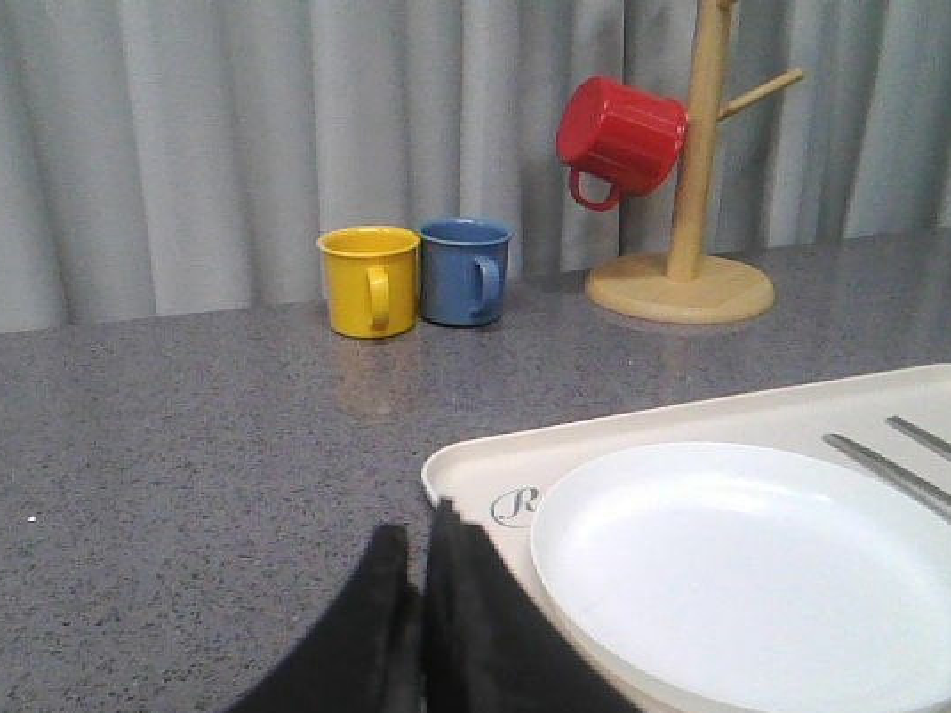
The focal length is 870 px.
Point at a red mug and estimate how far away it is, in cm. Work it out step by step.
Location: (619, 132)
Opposite edges: (558, 129), (672, 166)
Size in pixels = √((672 - 558)² + (166 - 129)²) = 120 px
Physical size ≈ 8.9 cm
Depth = focal length × physical size / size in pixels = 870 × 8.9 / 120 = 64.5 cm
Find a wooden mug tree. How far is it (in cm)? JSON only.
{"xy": [687, 285], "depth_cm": 70.9}
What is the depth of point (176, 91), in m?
0.630
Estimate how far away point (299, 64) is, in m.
0.660
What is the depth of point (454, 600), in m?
0.096
